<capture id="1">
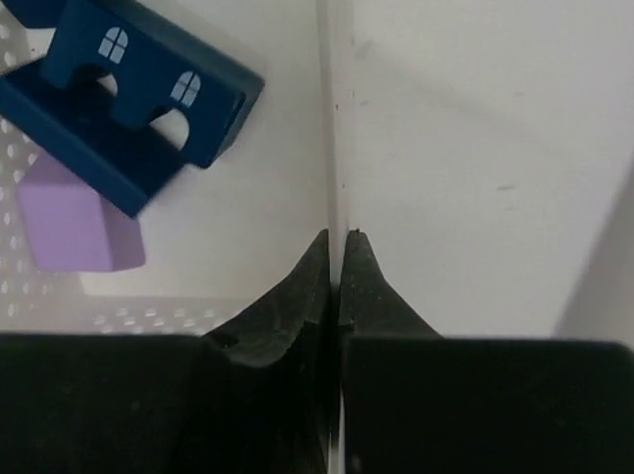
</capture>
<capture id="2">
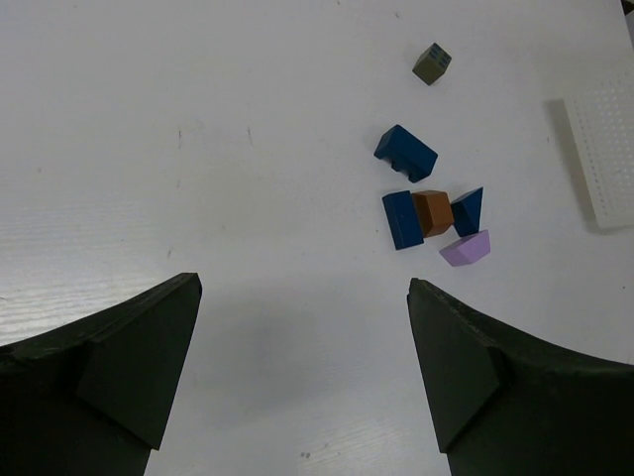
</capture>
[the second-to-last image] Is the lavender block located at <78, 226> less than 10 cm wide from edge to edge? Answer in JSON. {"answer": true}
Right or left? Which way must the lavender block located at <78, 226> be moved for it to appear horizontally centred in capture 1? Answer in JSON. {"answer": "right"}
